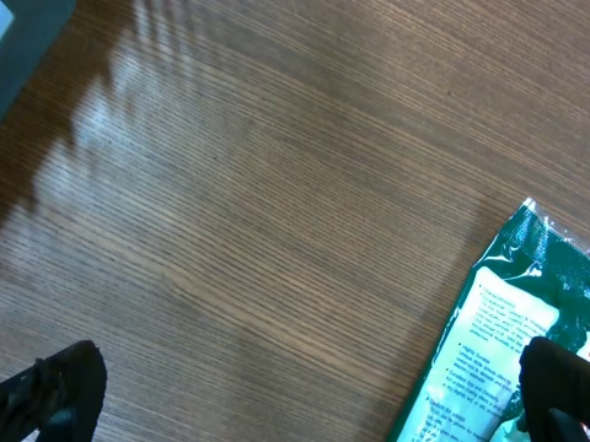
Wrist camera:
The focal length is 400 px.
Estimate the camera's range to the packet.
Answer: approximately 22.8 cm
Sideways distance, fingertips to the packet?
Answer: 13.4 cm to the right
